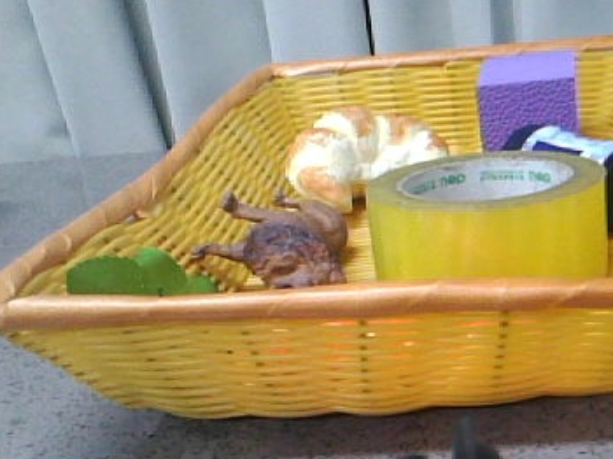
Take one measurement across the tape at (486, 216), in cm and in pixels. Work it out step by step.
Physical size ≈ 10.5 cm
Edge pixels: (368, 218), (606, 213)
Size in the image = √((606 - 368)² + (218 - 213)²) = 238 px
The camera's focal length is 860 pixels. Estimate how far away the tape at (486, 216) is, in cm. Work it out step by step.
Depth = focal length · physical size / size in the image = 860 · 10.5 / 238 = 37.9 cm
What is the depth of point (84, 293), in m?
0.289
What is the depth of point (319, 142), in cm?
50.8
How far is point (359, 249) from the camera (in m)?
0.474
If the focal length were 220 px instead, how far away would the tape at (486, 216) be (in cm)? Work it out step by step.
Depth = focal length · physical size / size in the image = 220 · 10.5 / 238 = 9.7 cm
